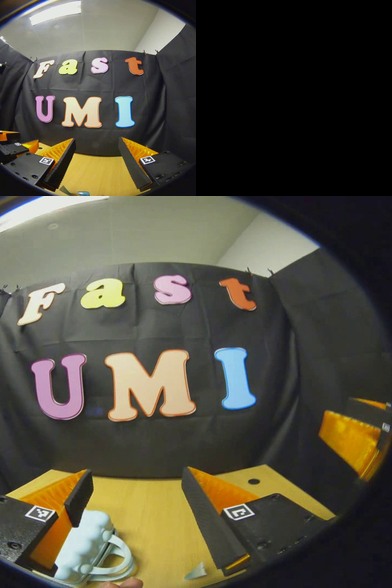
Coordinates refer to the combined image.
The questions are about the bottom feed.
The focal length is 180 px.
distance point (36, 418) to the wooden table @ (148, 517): 70.3cm.
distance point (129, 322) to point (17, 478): 117.2cm.
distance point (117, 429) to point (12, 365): 69.4cm.
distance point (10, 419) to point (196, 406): 96.0cm.
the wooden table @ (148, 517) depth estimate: 39.0cm.
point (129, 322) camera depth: 63.1cm.
